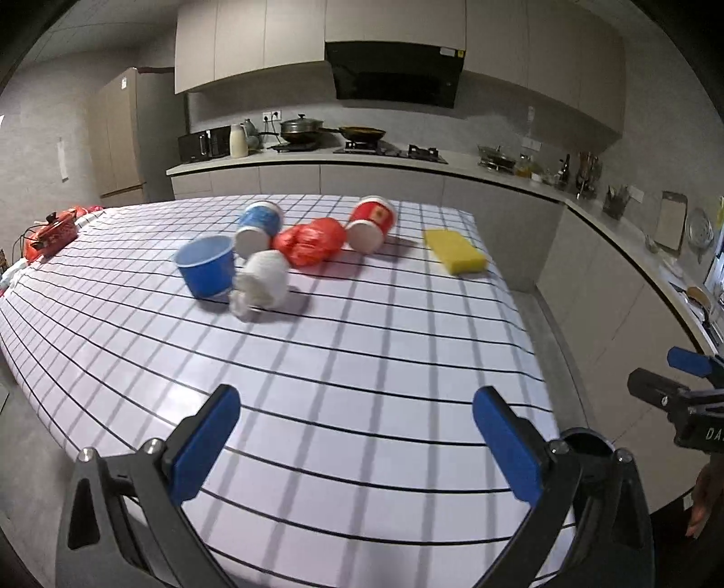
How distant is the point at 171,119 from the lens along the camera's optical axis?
155.2 cm

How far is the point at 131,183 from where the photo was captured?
1480 mm

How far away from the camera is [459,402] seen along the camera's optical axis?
0.204m

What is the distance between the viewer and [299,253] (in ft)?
1.081

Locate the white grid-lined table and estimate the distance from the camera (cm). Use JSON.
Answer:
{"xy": [362, 362], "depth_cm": 23.7}

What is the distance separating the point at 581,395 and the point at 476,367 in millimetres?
1442

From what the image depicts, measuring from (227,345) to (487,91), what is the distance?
7.356ft

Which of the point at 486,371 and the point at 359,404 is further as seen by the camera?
the point at 486,371

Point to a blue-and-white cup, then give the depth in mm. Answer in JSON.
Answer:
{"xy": [260, 224], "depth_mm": 349}

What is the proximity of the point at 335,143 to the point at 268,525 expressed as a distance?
7.245ft

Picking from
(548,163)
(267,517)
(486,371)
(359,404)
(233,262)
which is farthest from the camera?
(548,163)

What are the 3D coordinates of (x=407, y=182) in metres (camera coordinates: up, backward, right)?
(0.746, -1.496, 0.317)

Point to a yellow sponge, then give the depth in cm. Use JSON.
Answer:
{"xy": [455, 251], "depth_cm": 36.1}

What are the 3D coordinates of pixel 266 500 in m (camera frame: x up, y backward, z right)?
(-0.123, -0.140, -0.056)

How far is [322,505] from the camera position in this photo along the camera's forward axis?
5.56 inches

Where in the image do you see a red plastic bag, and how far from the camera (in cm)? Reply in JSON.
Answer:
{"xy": [312, 242], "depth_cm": 33.0}

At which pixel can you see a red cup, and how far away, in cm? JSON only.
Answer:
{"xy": [373, 222], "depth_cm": 36.1}

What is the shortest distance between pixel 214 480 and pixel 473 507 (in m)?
0.176

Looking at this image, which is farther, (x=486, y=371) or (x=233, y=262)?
(x=233, y=262)

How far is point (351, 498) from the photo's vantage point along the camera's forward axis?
0.146 metres

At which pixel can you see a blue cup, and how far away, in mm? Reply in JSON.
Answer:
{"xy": [206, 267], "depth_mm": 274}

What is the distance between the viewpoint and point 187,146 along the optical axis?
1600 mm

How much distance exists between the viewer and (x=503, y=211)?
147.4 centimetres
